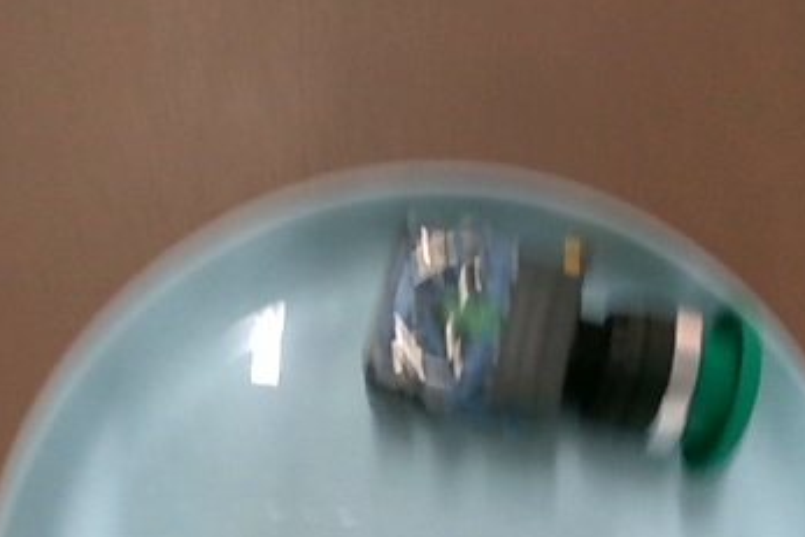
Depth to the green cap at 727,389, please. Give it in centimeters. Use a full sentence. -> Looking through the camera, the green cap at 727,389 is about 18.6 centimeters away.
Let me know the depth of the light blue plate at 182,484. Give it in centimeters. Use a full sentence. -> The light blue plate at 182,484 appears at a camera distance of 19.5 centimeters.
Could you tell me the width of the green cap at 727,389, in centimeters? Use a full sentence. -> A grasp on the green cap at 727,389 requires a jaw opening of about 1.2 centimeters.
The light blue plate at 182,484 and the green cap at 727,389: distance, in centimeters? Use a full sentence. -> distance from the light blue plate at 182,484 to the green cap at 727,389 is roughly 11.7 centimeters
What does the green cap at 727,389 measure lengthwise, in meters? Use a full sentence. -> Judging from the image, the green cap at 727,389 is about 0.032 meters long.
